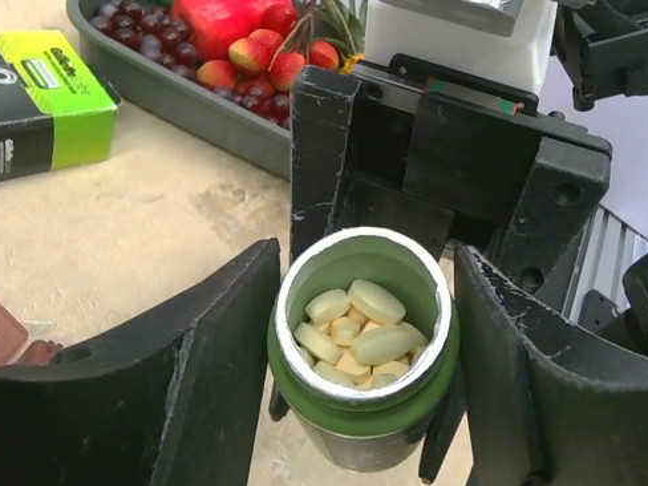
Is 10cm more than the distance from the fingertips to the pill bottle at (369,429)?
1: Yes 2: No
1
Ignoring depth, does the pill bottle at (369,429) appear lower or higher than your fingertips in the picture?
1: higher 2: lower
2
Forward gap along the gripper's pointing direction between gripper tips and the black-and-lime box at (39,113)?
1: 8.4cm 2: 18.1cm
2
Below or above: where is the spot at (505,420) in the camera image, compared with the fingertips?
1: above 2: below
2
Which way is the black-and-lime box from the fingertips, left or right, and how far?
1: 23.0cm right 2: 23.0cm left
2
